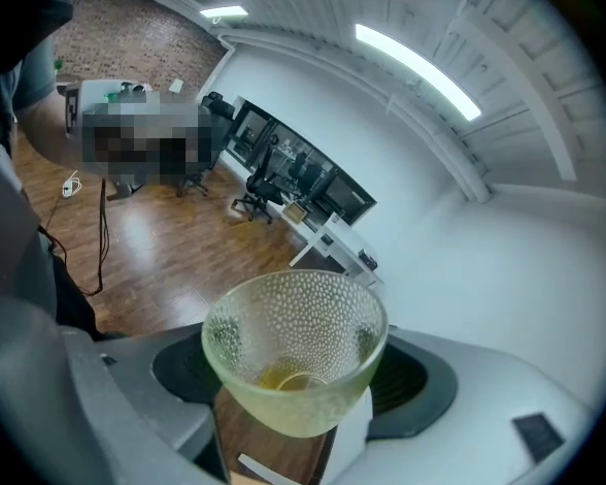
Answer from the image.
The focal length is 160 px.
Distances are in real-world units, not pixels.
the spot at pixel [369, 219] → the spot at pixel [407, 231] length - 0.6 meters
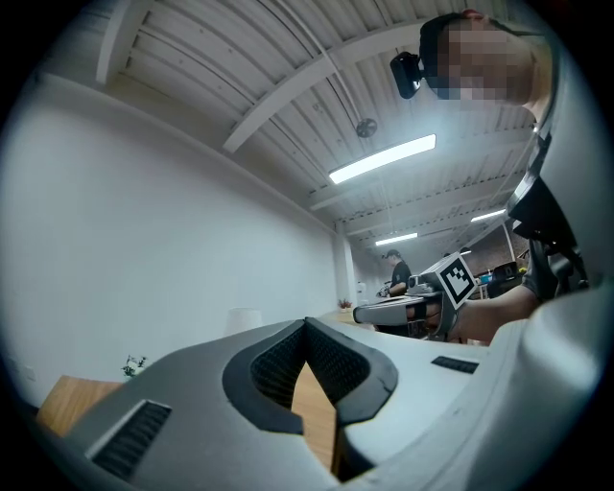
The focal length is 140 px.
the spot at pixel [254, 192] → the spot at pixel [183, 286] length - 1.1 meters
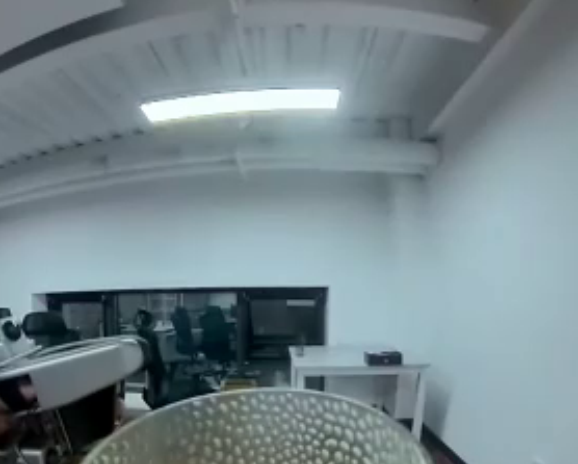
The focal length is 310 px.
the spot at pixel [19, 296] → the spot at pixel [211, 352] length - 2.3 meters
